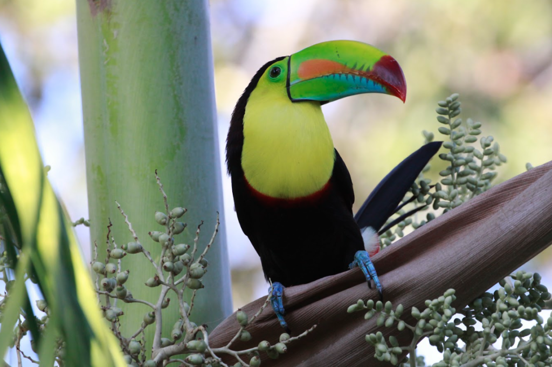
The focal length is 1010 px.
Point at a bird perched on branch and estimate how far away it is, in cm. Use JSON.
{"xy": [310, 164], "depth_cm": 108.7}
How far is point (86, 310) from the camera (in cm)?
60.4
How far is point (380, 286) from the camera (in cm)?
89.5
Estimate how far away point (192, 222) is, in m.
0.99
